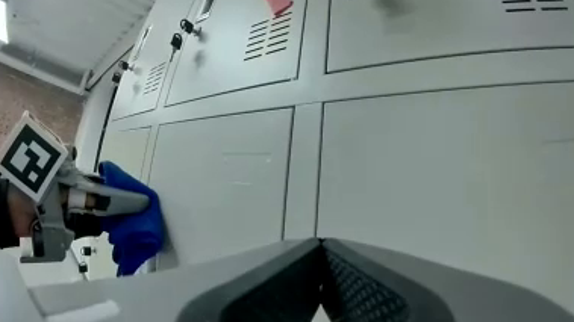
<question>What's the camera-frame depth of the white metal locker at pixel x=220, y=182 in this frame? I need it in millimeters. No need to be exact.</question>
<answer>237</answer>
